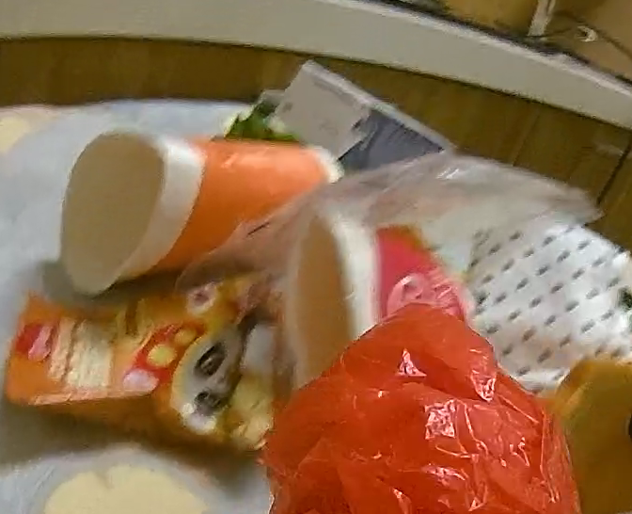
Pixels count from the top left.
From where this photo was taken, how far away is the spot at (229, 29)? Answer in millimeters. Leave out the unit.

432

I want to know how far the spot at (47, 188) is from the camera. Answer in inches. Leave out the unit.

11.2

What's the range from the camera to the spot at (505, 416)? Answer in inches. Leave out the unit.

3.3

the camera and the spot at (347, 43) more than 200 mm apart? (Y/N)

Y

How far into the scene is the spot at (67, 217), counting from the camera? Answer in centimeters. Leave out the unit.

22.6

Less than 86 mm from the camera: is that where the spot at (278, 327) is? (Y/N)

N

